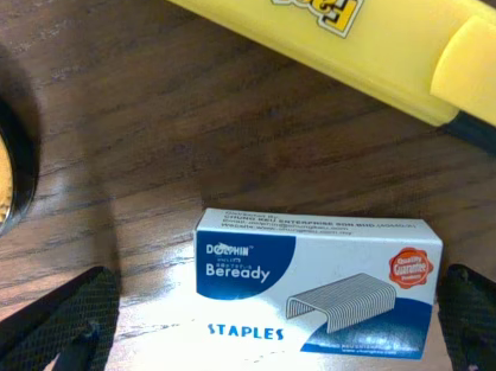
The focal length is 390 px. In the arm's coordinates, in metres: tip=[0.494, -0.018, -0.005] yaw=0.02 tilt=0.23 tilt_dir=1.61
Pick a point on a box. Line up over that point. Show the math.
Box: at (316, 283)
Where the gripper would land: (273, 297)
Error right in the image ≈ 0.009 m
Error up in the image ≈ 0.011 m
Image right, in the arm's axes = (cos(yaw), sin(yaw)) = (cos(0.02), sin(0.02)) = (1.000, 0.020)
Image up, in the arm's axes = (-sin(yaw), cos(yaw)) = (-0.020, 1.000)
Move = error right × image right + error up × image up = 0.009 × (1.000, 0.020) + 0.011 × (-0.020, 1.000) = (0.009, 0.011) m
New position = tip + move = (0.494, -0.018) + (0.009, 0.011) = (0.503, -0.007) m
Length of the move = √(0.009² + 0.011²) = 0.014 m
Lined up to begin with (within 0.02 m)? 0.014 < 0.02, so yes
